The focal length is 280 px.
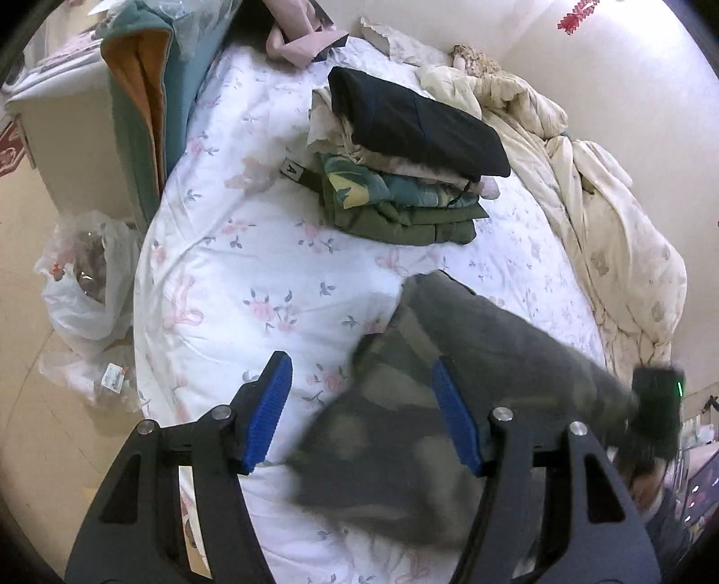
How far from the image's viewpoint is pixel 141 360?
0.672 ft

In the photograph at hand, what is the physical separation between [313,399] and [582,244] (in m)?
0.81

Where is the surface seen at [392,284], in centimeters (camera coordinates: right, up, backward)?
(3.7, 0.5, -32.7)

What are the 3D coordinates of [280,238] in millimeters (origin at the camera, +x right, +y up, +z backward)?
(-85, 52, -281)

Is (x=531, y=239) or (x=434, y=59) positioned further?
(x=434, y=59)

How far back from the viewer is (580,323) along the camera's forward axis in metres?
0.51

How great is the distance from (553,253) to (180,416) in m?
0.80

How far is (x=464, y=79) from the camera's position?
0.69 m

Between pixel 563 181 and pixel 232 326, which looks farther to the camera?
pixel 563 181

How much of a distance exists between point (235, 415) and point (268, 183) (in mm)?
287

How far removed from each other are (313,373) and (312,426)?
0.05 m

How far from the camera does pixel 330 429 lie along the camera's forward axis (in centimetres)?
20.0

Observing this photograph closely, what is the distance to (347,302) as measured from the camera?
28.8 cm

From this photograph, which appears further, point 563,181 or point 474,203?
point 563,181

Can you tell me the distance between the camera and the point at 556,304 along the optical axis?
19.11 inches

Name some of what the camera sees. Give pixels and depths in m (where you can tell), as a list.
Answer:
- teal cushion [147, 99]
- folded camouflage pants [404, 419]
- plastic bag [86, 278]
- crumpled cream quilt [607, 216]
- floral bed sheet [251, 250]: 0.257 m

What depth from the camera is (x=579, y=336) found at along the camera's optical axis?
48.5 centimetres

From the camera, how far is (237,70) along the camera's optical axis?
14.32 inches
